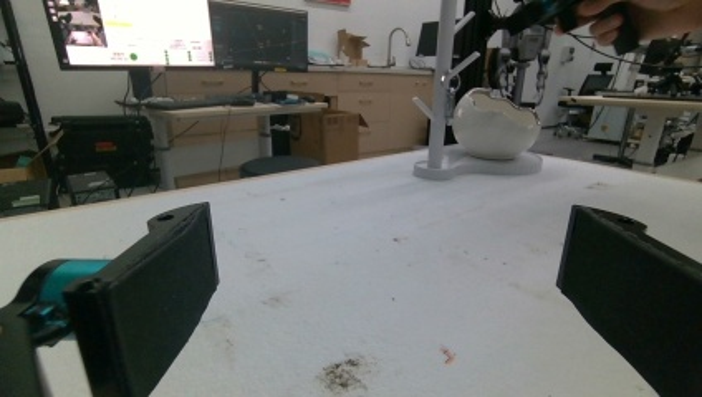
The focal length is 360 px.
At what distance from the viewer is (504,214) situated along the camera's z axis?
0.385 meters

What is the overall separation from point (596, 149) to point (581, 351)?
16.778 ft

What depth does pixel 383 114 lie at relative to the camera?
3.101 meters

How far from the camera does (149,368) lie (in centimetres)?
6.1

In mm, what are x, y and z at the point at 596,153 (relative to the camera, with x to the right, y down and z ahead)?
(2868, -515, 4119)

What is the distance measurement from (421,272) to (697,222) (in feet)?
1.101

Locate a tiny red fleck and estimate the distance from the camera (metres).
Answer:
[447, 354], 0.177 metres

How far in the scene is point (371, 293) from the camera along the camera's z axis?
0.752 ft

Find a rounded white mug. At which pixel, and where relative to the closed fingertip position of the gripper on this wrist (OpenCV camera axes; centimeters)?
(495, 124), offset (20.7, -11.4, 41.8)

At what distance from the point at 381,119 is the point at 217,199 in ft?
9.229

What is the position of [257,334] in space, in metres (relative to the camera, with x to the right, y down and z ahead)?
(-0.048, 0.072, 0.187)

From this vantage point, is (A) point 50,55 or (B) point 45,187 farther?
(A) point 50,55

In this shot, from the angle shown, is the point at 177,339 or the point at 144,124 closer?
the point at 177,339

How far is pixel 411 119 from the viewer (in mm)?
3333

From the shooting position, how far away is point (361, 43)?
3.031 meters

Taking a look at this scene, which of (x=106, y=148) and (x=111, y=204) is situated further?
(x=106, y=148)

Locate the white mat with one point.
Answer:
(373, 248)

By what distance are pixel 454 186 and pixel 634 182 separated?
29.5cm

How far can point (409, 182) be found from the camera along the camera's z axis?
49.6cm

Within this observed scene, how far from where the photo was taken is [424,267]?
26.6cm
